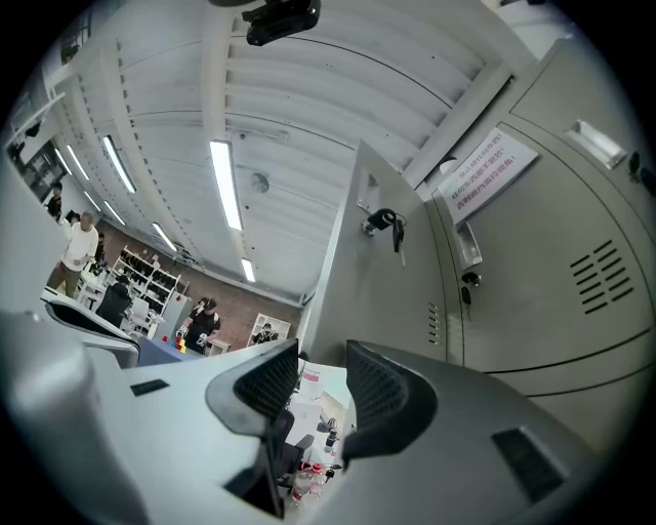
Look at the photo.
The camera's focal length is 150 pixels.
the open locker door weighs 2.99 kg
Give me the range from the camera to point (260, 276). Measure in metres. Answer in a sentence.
Looking through the camera, point (260, 276) is about 4.24 metres away.

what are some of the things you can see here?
lockers, keys, ceiling lights, people, shelves, a paper sign

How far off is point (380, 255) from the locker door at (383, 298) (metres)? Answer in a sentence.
The distance from the locker door at (383, 298) to point (380, 255) is 0.05 metres.

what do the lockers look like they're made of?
painted metal

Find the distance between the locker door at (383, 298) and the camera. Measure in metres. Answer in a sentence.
As far as I can tell, the locker door at (383, 298) is 0.14 metres from the camera.

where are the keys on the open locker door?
the keys are hanging from the lock on the open locker door.

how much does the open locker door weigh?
2.99 kg

